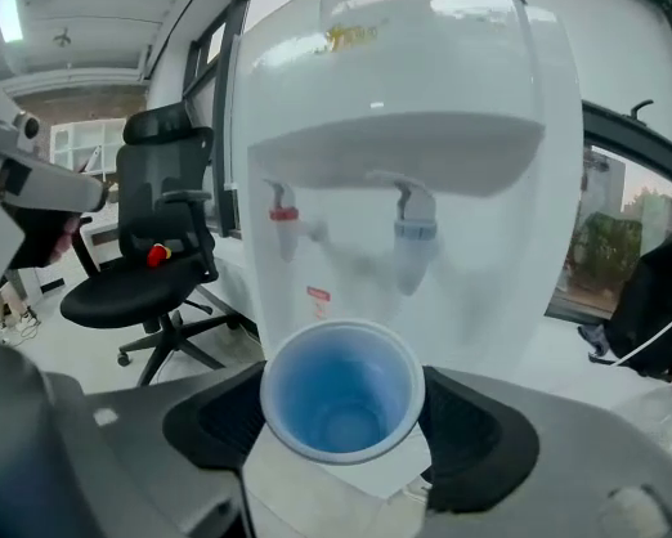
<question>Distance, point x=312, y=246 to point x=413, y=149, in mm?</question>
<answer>Measured in 3D, the distance from point x=312, y=246 to point x=413, y=149 is 131 millimeters.</answer>
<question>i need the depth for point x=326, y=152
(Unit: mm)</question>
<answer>The camera is separated from point x=326, y=152 by 153 millimeters.</answer>
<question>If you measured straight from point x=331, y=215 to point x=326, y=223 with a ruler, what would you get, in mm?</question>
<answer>The estimated distance from point x=326, y=223 to point x=331, y=215 is 10 millimeters.</answer>
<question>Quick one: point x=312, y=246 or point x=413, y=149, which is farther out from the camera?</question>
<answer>When point x=413, y=149 and point x=312, y=246 are compared by camera distance, the farther is point x=312, y=246.</answer>
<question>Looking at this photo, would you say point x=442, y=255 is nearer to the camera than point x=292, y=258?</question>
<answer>Yes.</answer>
